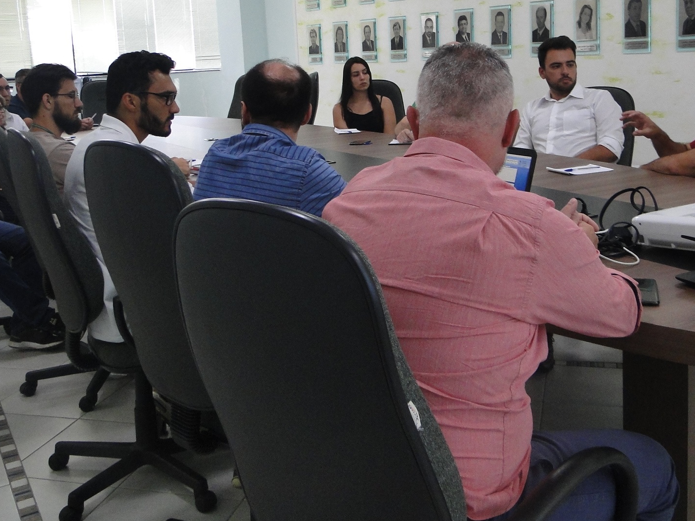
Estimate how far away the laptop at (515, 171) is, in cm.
220.1
